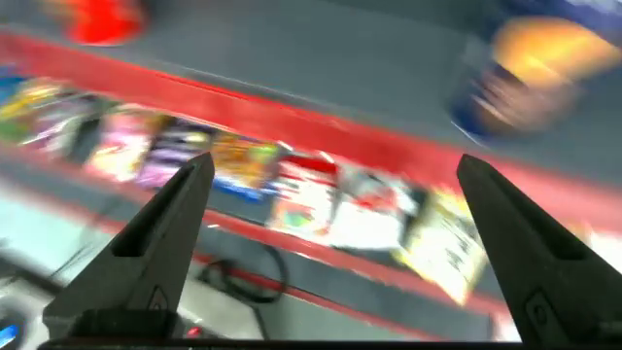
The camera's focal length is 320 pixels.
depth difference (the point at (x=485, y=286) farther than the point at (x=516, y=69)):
41.9cm
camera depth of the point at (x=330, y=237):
63.6cm
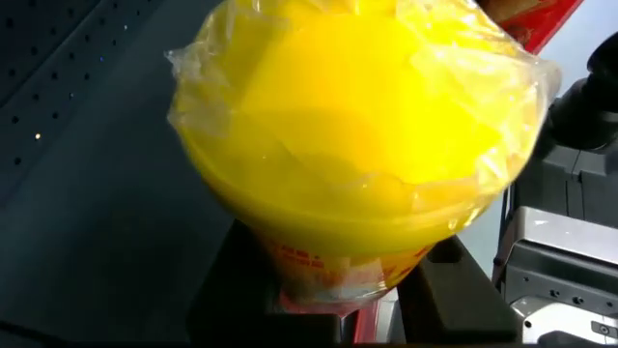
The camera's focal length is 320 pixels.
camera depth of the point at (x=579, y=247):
39.6cm
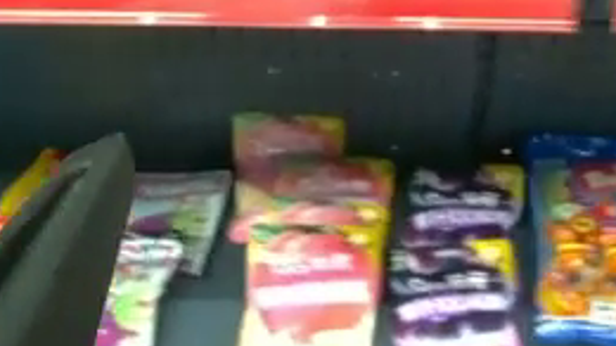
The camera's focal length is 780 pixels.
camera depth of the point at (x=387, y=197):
74.5cm
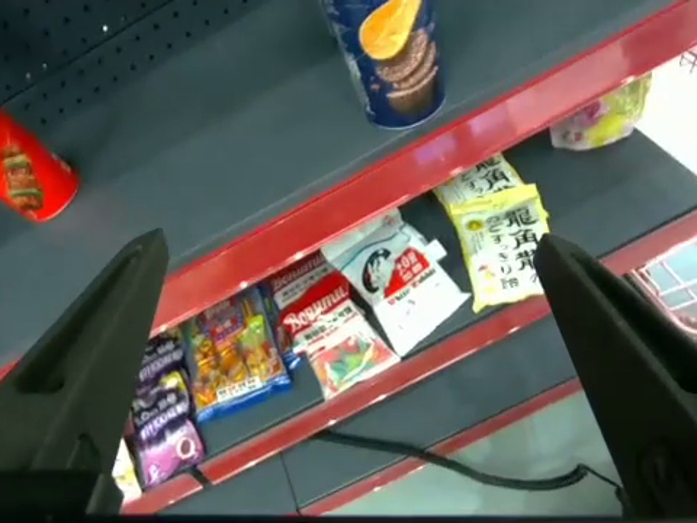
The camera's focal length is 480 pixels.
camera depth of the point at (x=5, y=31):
46.3cm
